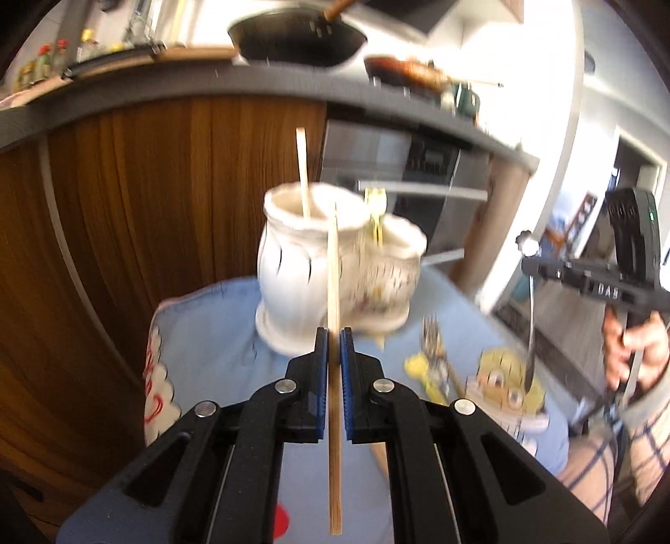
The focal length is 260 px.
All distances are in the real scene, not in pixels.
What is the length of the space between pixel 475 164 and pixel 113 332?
3.321 feet

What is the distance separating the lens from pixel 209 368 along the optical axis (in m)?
0.216

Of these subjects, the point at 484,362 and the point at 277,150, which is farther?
the point at 277,150

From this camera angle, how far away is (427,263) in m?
0.694

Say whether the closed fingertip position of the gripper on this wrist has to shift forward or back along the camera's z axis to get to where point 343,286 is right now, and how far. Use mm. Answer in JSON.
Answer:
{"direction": "forward", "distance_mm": 71}

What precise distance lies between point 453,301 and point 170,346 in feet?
1.283

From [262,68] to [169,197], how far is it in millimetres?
234

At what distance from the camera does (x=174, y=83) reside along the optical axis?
0.214 metres

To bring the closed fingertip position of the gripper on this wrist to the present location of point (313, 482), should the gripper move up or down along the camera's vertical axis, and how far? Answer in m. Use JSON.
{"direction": "down", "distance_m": 0.128}

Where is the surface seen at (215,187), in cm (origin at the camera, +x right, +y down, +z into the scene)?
(-18.2, -13.6, 35.8)

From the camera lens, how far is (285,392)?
2.95 inches

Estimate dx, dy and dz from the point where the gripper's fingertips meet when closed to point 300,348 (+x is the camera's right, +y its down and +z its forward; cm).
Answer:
(-3.0, 3.7, 11.1)

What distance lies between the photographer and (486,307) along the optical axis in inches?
47.87

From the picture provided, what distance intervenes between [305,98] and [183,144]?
7.83 inches

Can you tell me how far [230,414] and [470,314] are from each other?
14.92 inches

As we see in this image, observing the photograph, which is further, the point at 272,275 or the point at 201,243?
the point at 201,243

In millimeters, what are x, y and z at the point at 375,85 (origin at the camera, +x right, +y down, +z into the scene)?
(74, -316, 342)

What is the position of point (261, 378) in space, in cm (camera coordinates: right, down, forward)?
(-6.7, 9.8, 22.4)

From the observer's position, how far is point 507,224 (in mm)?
973

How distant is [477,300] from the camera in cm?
126.2

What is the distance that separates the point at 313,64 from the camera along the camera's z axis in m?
0.465

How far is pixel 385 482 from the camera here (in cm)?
15.8

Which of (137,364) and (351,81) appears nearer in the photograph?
(351,81)

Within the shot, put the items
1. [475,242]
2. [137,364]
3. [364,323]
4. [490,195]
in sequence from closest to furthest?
[364,323] < [137,364] < [490,195] < [475,242]

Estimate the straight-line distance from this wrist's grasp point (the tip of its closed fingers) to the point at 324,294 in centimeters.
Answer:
7.0

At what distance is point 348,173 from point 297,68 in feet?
0.731

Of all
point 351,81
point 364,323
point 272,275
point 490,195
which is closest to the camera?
point 272,275
